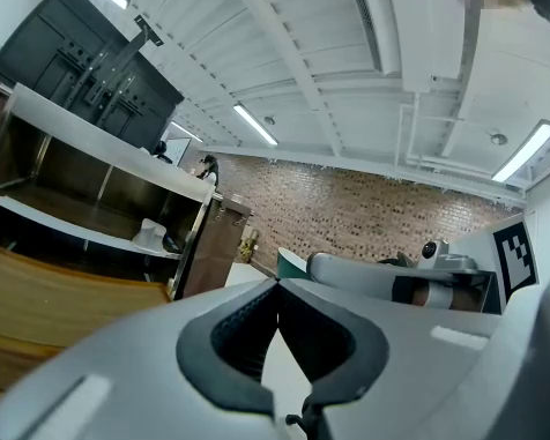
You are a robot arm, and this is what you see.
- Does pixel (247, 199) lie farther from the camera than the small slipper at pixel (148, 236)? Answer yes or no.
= Yes
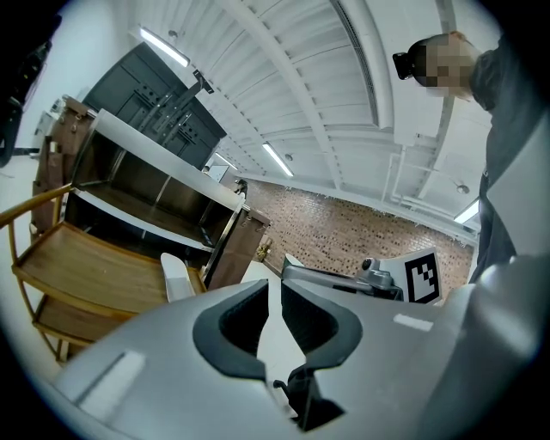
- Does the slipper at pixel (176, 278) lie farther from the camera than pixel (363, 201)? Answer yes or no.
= No
